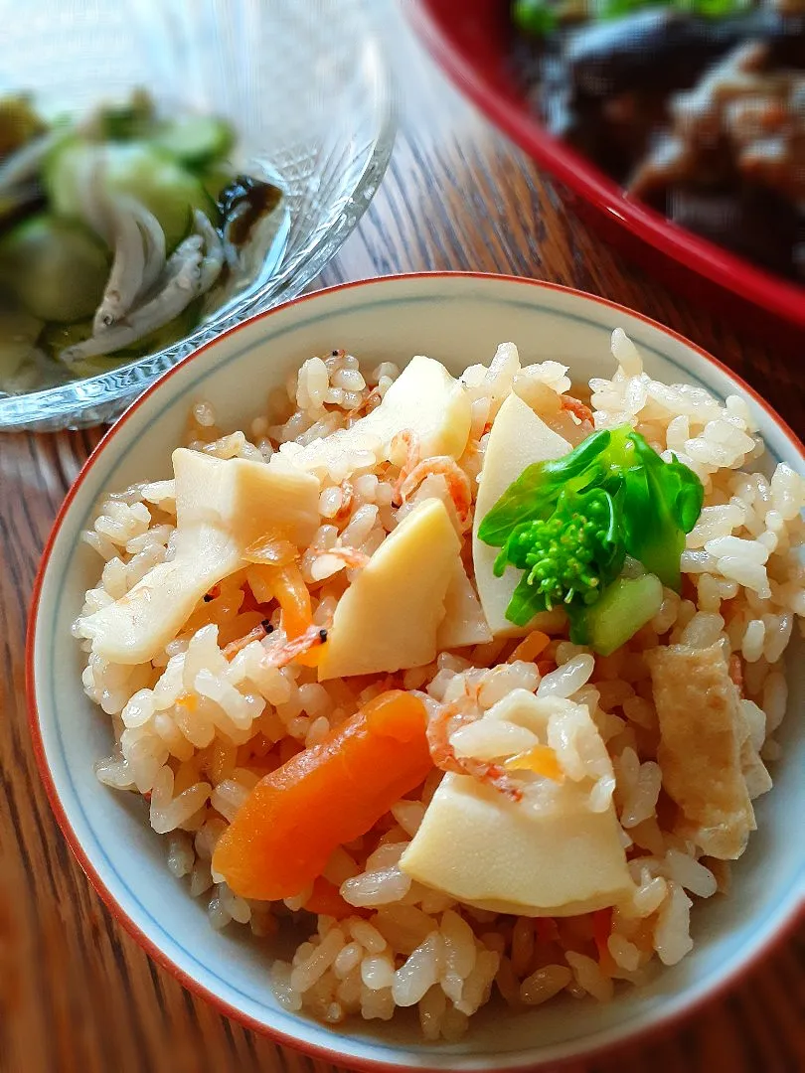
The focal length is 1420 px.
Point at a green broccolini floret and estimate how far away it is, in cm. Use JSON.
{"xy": [590, 524], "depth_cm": 19.7}
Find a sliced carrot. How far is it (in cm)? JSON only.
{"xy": [324, 800], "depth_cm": 19.8}
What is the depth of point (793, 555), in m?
0.218
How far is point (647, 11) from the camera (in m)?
0.264
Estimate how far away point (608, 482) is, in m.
0.202
